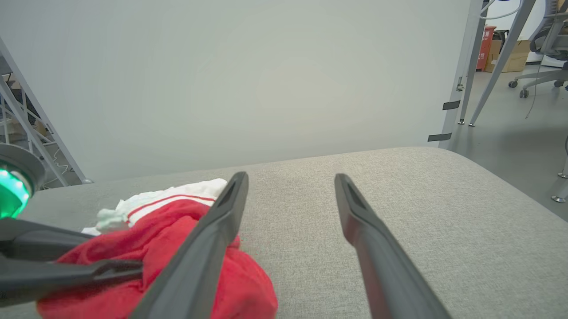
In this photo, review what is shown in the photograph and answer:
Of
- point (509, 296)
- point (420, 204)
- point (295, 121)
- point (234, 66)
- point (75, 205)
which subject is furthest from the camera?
point (295, 121)

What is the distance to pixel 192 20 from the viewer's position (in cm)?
49.4

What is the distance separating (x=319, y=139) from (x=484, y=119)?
1.525 metres

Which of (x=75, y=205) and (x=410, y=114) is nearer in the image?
(x=75, y=205)

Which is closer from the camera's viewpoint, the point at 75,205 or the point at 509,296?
the point at 509,296

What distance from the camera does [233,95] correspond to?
0.578m

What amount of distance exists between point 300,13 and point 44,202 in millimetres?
657

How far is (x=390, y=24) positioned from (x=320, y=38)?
15.7 centimetres

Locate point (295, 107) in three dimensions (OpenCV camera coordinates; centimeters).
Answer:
(3.3, -13.6, 58.8)

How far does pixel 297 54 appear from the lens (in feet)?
1.711

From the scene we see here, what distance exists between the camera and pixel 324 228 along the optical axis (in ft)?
0.868

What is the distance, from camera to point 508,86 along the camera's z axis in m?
1.995

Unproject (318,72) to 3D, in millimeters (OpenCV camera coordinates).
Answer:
(88, -213, 541)

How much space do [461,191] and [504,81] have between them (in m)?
2.885

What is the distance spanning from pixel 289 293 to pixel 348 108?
1.612 ft

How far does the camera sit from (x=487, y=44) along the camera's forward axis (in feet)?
8.307

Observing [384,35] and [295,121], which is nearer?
[384,35]

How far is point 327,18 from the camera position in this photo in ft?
1.581

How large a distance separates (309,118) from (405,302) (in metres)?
0.569

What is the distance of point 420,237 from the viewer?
23.9cm

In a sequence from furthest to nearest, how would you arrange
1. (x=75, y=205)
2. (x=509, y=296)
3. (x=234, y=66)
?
(x=234, y=66) > (x=75, y=205) > (x=509, y=296)

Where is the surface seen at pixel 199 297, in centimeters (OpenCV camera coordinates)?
(-2.3, 3.8, 5.9)

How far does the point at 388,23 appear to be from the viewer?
48.1 cm
